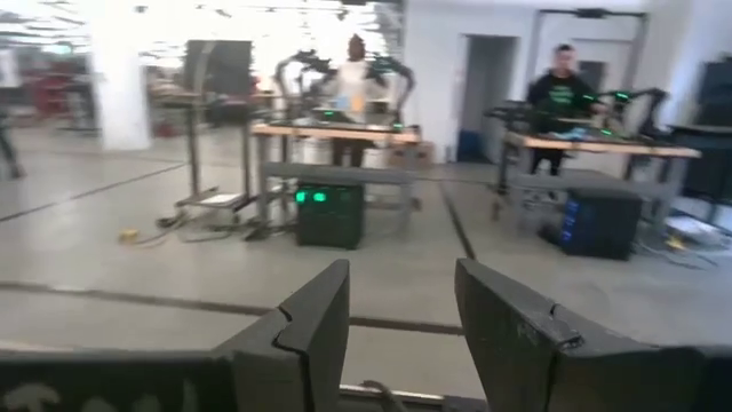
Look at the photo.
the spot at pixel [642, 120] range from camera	10.2 ft
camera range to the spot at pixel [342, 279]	0.3 ft
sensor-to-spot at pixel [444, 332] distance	6.0 ft
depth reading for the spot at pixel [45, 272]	7.3 ft
